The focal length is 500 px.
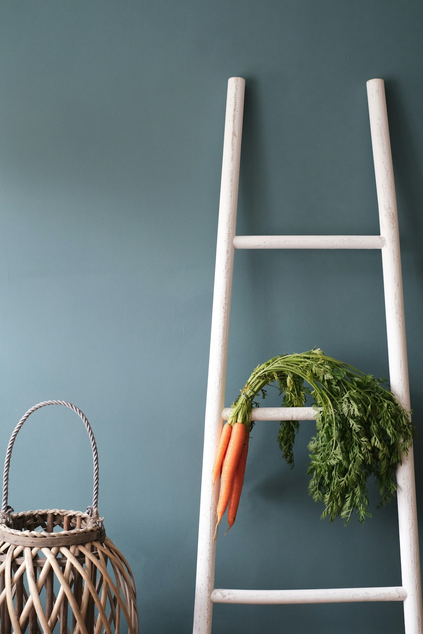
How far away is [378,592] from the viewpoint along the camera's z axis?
3.69ft

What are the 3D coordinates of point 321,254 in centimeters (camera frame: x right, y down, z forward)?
(29, -17, 132)

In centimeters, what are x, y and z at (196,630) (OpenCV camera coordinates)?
(-3, 70, 111)

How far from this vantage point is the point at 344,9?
4.37 feet

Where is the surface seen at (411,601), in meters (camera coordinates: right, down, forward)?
(0.45, 0.65, 1.12)

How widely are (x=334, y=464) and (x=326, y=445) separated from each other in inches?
1.7

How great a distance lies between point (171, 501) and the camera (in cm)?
129

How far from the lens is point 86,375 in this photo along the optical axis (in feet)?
4.25

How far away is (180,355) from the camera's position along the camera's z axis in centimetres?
130

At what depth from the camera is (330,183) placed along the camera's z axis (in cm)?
132

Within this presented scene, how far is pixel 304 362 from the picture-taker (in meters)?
1.10

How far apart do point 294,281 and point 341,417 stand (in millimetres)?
402

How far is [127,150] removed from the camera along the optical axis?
1321 millimetres

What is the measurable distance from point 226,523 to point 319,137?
3.43 feet

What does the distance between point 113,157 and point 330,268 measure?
0.65 meters

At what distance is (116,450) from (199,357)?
32 centimetres

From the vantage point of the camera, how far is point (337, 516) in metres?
1.28

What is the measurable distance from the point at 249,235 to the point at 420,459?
2.45 feet
